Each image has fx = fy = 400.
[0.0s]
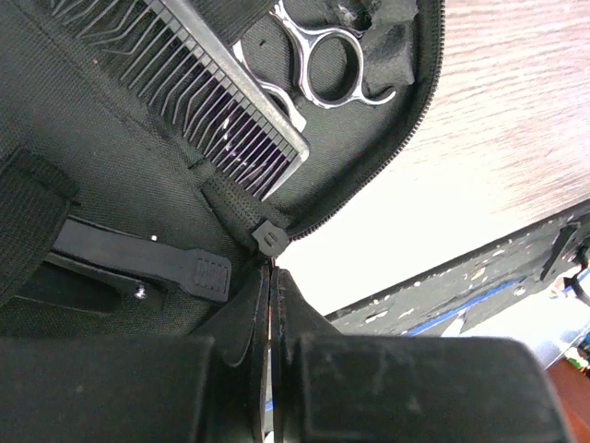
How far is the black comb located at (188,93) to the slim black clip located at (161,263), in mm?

53 millimeters

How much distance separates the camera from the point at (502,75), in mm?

That's 197 millimeters.

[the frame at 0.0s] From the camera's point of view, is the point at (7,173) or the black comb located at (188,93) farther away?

It would be the black comb located at (188,93).

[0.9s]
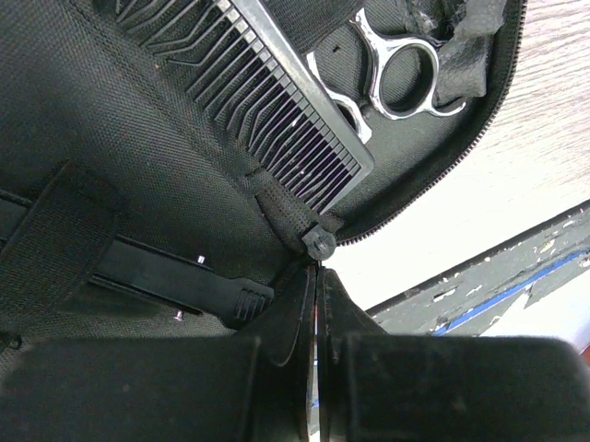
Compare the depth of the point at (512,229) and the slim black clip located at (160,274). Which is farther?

The point at (512,229) is farther.

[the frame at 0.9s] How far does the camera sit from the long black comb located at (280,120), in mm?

Roughly 106 millimeters.

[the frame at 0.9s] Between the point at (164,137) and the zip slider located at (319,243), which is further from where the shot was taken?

The zip slider located at (319,243), I'd say.

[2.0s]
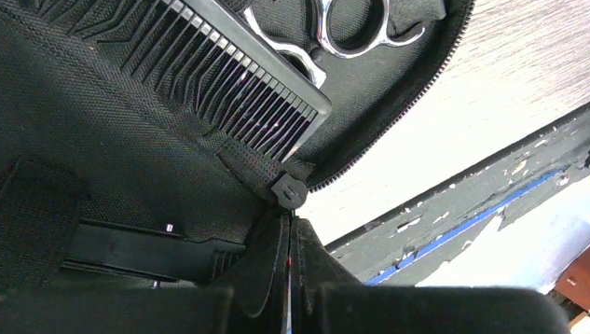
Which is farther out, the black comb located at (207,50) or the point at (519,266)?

the point at (519,266)

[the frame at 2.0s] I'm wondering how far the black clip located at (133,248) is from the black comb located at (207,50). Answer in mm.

Roughly 57 millimeters in a straight line.

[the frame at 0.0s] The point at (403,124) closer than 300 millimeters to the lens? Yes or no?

yes

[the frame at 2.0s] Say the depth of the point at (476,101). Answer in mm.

203 millimeters.

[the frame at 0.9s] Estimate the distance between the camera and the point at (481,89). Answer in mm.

Close to 132 millimeters.

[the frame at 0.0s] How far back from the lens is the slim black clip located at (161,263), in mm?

It's roughly 124 millimeters from the lens.

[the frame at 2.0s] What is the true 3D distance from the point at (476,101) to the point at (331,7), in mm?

About 124 millimeters apart.

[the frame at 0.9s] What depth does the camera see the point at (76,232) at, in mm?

Looks like 93 millimeters.

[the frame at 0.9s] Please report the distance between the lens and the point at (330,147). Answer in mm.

Somewhere near 115 millimeters.

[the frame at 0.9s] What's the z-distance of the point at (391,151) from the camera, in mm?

It's roughly 141 millimeters from the lens.

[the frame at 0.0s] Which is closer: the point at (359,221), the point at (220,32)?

The point at (220,32).

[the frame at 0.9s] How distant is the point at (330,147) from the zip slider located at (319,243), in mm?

I'd say 38 millimeters.

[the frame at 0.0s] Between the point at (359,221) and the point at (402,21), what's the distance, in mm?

Just about 98 millimeters.

